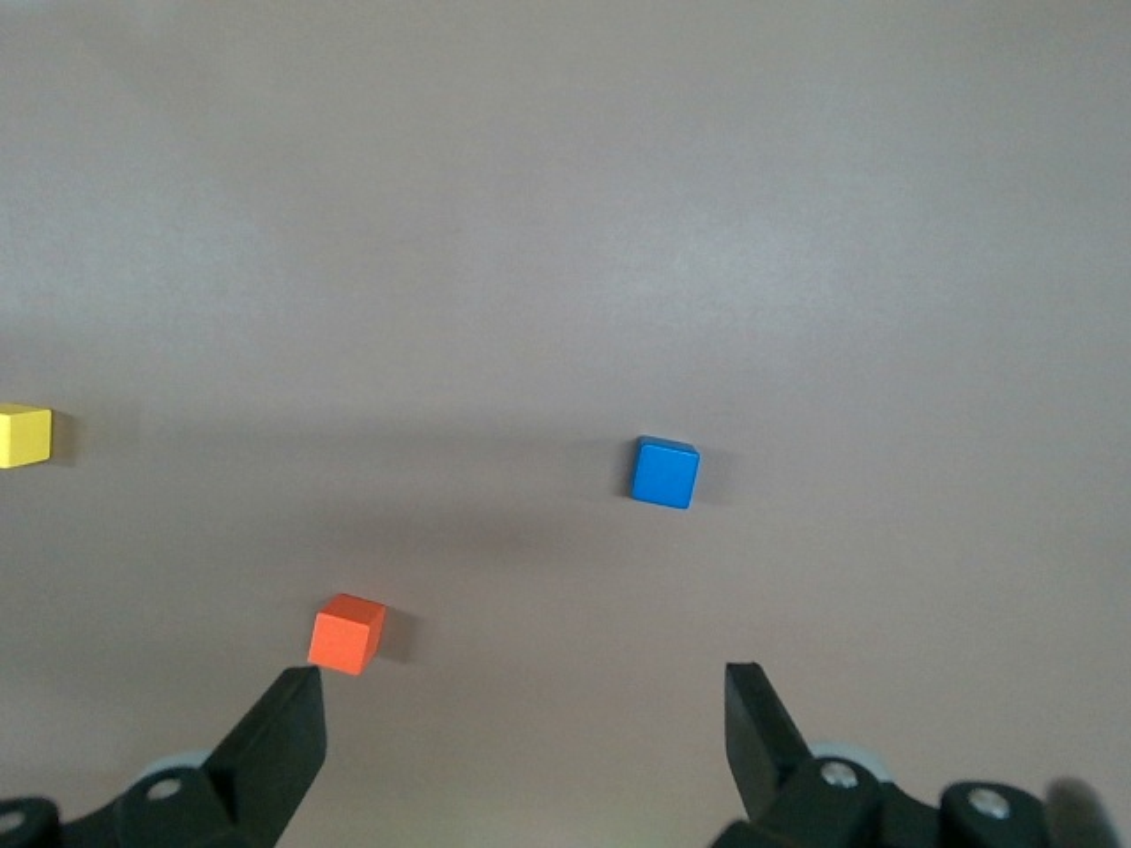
**Assuming the lens faces north, is the blue block @ (665, 463) east or west of the yellow cube @ (25, 424)?**
East.

**An arrow drawn on the photo from the blue block @ (665, 463) to the yellow cube @ (25, 424) points which way horizontally, right or left?**
Left.

